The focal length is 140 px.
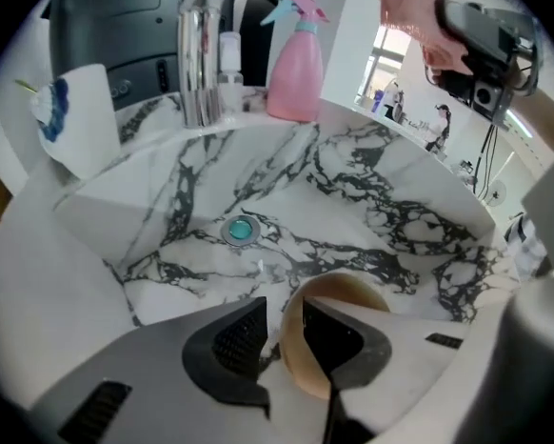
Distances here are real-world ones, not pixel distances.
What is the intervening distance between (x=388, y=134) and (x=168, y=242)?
357 mm

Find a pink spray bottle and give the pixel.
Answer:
(295, 70)

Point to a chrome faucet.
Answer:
(200, 65)

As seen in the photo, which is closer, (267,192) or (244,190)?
(244,190)

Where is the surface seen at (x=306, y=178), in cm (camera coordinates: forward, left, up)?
(32.3, -6.9, 10.1)

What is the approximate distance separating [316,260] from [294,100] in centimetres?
23.9

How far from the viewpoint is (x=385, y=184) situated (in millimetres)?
195

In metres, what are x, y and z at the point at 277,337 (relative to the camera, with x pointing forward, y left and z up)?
(0.133, 0.001, -0.129)

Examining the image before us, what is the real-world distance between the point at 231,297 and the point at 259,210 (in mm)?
147

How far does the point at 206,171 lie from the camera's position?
0.163 metres

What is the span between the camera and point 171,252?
180 mm

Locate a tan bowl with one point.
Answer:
[346, 287]

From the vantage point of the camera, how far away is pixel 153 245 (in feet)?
0.556

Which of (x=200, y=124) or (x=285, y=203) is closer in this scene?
(x=200, y=124)

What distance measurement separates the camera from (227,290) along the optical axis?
6.36 inches

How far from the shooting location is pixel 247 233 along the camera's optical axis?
0.712 feet

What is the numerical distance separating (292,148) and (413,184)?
200 mm

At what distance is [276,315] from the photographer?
0.488 feet

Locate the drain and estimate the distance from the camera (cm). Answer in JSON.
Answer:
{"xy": [240, 230], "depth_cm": 22.0}

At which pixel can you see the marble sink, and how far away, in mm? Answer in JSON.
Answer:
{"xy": [381, 211], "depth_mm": 219}

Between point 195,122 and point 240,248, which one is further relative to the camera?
point 240,248

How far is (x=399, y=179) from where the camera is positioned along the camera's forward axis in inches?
6.84
